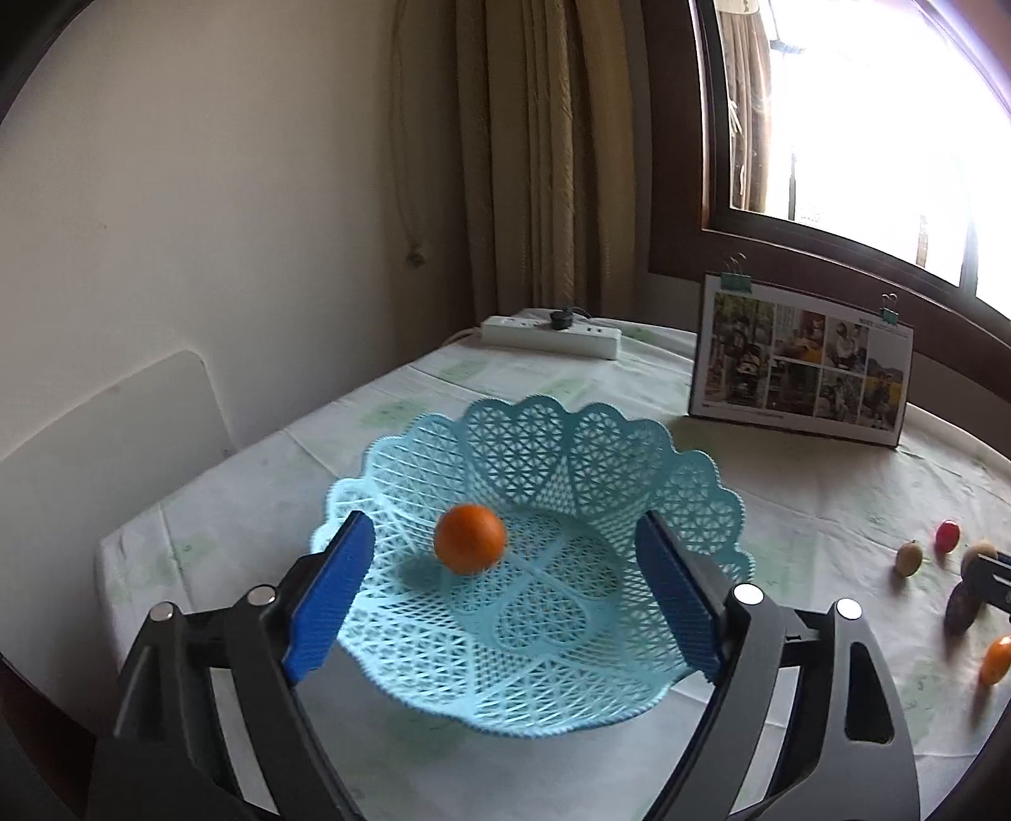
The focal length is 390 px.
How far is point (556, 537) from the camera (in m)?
0.232
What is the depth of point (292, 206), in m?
0.517
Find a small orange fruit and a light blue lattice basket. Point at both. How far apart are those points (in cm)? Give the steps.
Small orange fruit: at (468, 537), depth: about 19.5 cm
Light blue lattice basket: at (556, 640), depth: about 17.0 cm
Gap across the image: about 6.7 cm
Depth gap = 19.5 - 17.0 = 2.5 cm
Total distance = sqrt(gap across the image^2 + depth gap^2) = sqrt(6.7^2 + 2.5^2) = 7.2 cm
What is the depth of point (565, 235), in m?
0.687
